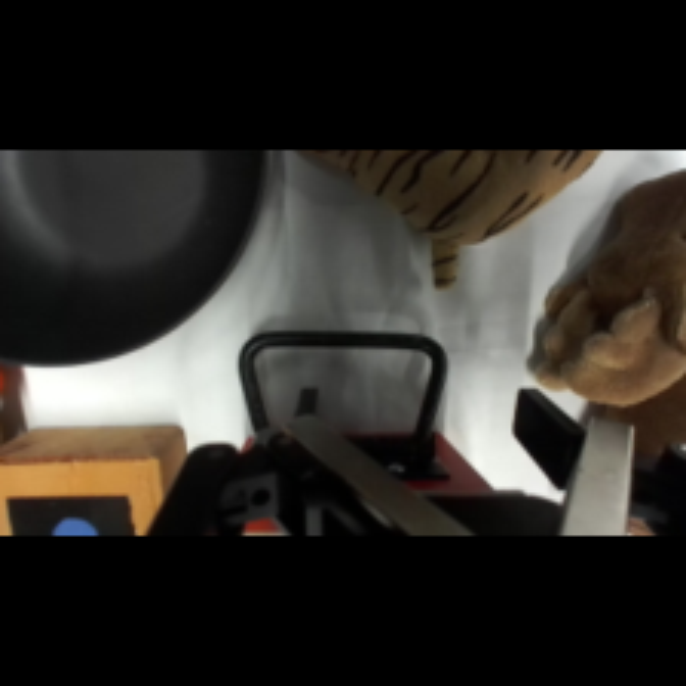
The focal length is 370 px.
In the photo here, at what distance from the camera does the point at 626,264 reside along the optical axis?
0.186m

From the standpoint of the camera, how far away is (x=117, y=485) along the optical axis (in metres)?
0.188

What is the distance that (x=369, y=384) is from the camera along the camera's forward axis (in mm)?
219

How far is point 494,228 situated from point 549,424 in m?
0.094

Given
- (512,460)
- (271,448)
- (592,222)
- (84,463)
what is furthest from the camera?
(512,460)

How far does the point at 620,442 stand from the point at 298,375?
0.509 ft

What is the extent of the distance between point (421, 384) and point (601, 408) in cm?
11.7

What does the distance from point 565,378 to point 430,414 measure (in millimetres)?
76

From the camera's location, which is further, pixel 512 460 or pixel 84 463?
pixel 512 460

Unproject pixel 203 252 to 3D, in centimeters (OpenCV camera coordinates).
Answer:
(-7.2, -4.9, 18.9)

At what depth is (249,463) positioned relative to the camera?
0.104 m

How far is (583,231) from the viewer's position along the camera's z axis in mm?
212

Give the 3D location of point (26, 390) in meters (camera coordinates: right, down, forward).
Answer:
(-0.183, 0.025, 0.212)

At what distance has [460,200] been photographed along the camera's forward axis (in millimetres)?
167

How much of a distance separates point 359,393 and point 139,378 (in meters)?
0.128

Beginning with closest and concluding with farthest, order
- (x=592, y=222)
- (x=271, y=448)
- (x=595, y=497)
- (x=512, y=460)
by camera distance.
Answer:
(x=595, y=497)
(x=271, y=448)
(x=592, y=222)
(x=512, y=460)

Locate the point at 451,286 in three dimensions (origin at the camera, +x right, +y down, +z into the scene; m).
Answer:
(0.062, -0.035, 0.213)

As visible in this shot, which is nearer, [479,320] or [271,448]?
[271,448]

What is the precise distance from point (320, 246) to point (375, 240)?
0.031 meters

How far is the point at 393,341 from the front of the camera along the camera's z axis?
213 mm

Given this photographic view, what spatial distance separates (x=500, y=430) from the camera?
23.2cm

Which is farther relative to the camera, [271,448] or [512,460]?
[512,460]

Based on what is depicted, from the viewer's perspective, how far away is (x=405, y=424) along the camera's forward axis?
0.226 meters
